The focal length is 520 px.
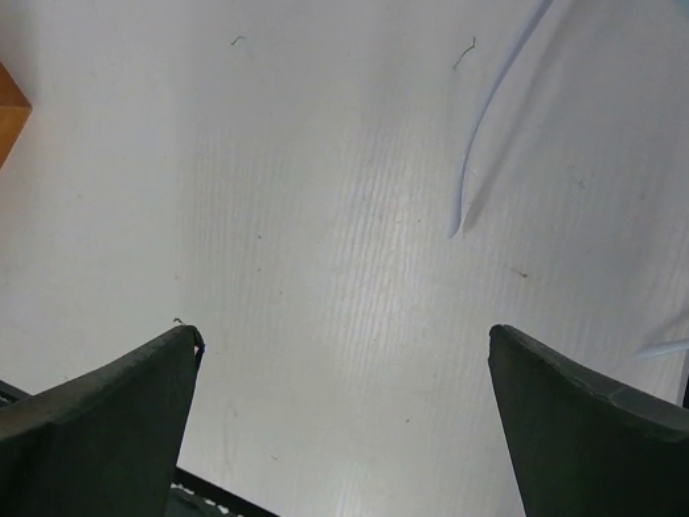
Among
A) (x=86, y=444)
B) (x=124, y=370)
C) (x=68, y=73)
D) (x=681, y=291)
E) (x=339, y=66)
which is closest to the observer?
(x=86, y=444)

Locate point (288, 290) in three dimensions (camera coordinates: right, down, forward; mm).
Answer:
(-34, 20, 317)

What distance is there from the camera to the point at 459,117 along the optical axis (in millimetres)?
257

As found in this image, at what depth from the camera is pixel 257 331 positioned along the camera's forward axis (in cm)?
33.4

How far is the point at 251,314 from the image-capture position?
33.3 cm

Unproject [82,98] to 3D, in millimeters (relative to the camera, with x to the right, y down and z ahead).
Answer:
(-185, -113, 369)

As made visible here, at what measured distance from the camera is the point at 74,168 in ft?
1.259

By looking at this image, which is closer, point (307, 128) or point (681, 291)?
point (681, 291)

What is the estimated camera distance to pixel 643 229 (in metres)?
0.228

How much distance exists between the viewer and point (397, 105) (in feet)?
0.884

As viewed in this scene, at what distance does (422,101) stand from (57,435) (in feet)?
0.754

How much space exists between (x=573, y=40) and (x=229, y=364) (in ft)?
0.897

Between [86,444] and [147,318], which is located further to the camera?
[147,318]

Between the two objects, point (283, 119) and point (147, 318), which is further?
point (147, 318)

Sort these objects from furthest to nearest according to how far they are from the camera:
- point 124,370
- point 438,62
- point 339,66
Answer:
point 339,66 → point 438,62 → point 124,370

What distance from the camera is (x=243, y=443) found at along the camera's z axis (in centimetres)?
35.5

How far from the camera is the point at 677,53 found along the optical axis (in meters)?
0.213

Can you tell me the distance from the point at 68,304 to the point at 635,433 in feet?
1.415

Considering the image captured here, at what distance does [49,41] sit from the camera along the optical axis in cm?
37.4

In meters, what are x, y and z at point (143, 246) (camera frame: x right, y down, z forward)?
(-0.142, -0.008, 0.366)

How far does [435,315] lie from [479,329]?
0.024m

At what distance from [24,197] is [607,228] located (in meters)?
0.419

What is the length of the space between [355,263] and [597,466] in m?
0.215
